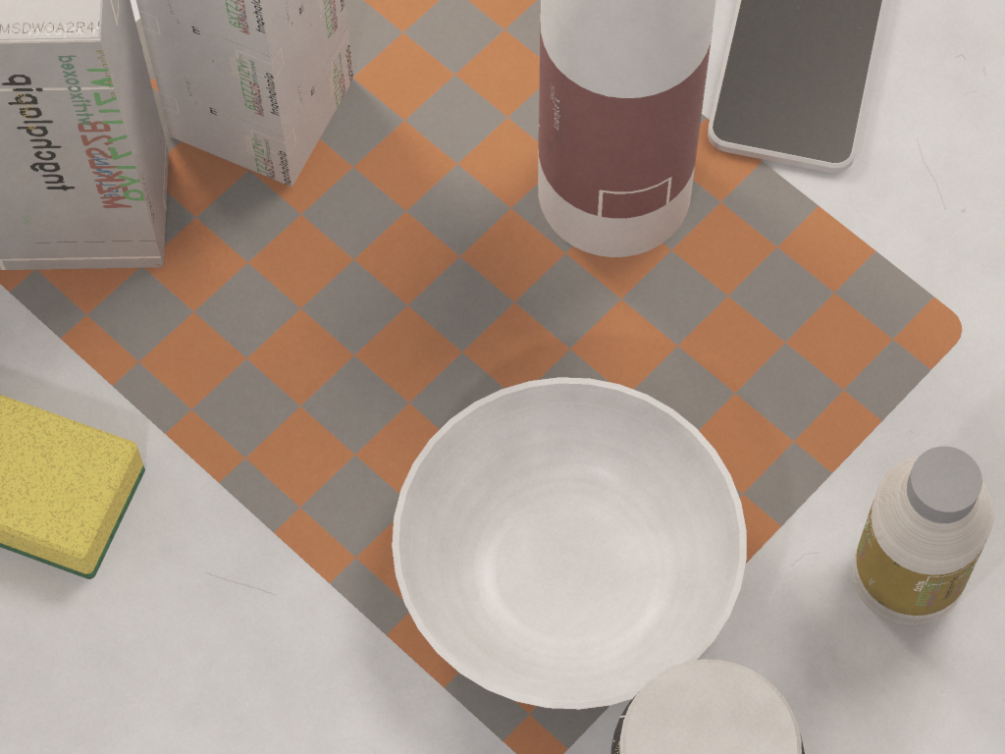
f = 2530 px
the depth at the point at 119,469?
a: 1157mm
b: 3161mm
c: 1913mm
a

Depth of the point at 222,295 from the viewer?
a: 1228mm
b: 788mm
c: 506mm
a

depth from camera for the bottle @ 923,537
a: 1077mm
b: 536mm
a

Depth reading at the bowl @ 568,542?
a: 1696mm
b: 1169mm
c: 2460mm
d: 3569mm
b

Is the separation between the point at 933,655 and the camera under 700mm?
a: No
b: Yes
a

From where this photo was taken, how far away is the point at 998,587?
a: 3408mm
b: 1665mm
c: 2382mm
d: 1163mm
d

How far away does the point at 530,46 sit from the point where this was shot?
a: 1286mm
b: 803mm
a

